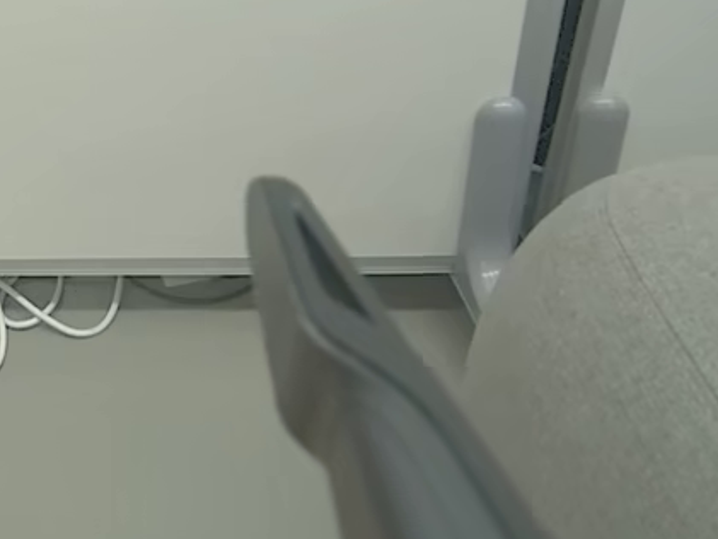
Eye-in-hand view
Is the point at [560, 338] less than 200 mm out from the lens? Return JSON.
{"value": false}

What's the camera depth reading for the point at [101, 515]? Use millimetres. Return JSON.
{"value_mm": 657}

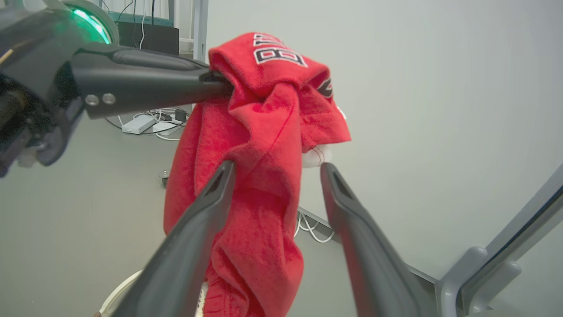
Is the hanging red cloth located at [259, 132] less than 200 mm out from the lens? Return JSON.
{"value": true}

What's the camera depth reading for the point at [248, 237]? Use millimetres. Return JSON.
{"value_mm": 106}

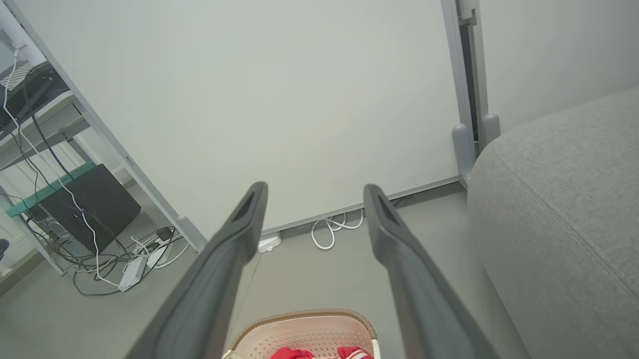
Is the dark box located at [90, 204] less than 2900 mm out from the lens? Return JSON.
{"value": true}

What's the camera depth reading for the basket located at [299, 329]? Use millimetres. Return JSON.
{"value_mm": 489}

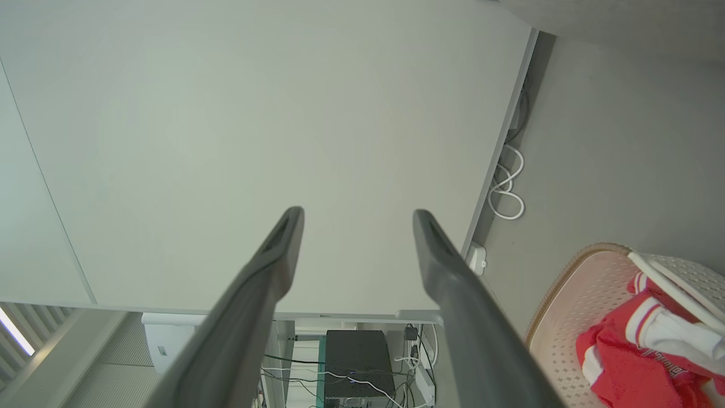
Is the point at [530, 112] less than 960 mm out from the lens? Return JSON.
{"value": true}

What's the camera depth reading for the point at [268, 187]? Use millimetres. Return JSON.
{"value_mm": 719}

